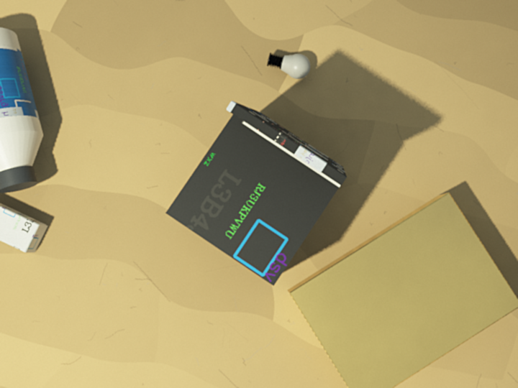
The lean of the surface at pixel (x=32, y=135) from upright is 20 degrees.
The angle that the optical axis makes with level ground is 85 degrees.
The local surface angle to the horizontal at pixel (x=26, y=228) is 0 degrees.
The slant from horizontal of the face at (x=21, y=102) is 57 degrees.
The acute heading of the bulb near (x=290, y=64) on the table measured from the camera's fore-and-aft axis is 76 degrees.
